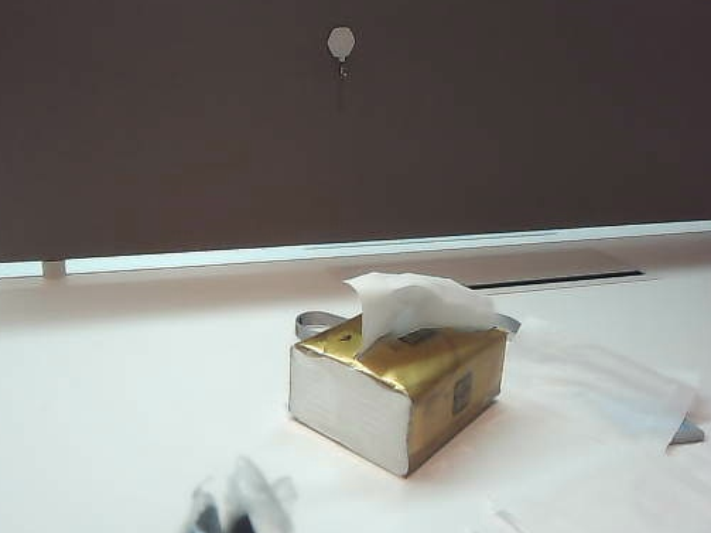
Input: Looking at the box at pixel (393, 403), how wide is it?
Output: I'd estimate 8.8 cm.
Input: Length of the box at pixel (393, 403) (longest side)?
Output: close to 15.1 cm
